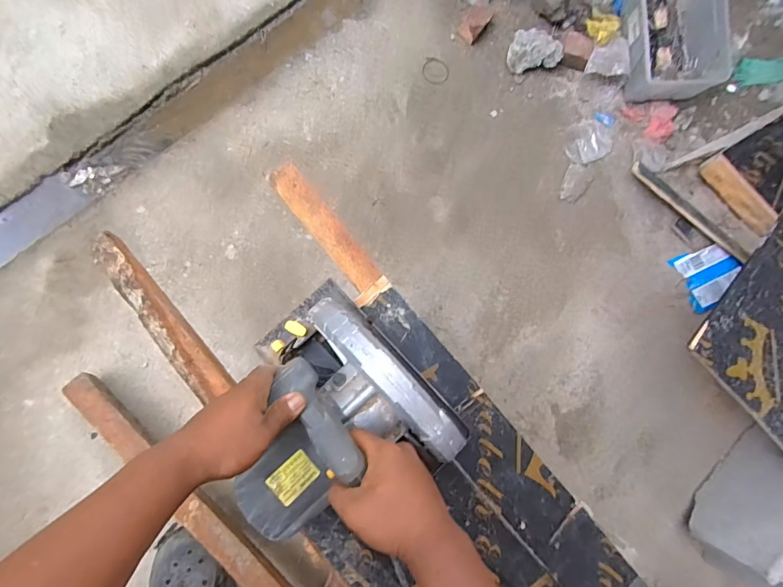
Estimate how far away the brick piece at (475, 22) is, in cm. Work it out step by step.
Edge pixels: (487, 4), (462, 39)
Physical span: about 9.1 cm
Apparent span = sqrt((487 - 462)^2 + (39 - 4)^2) = 43 px
Focal length: about 420 px
Distance = focal length * physical span / apparent span = 420 * 9.1 / 43 = 88.9 cm
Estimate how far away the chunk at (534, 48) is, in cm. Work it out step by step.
Edge pixels: (507, 51), (563, 51)
Physical span: about 11.9 cm
Apparent span = 563 - 507 = 56 px
Distance = focal length * physical span / apparent span = 420 * 11.9 / 56 = 89.2 cm
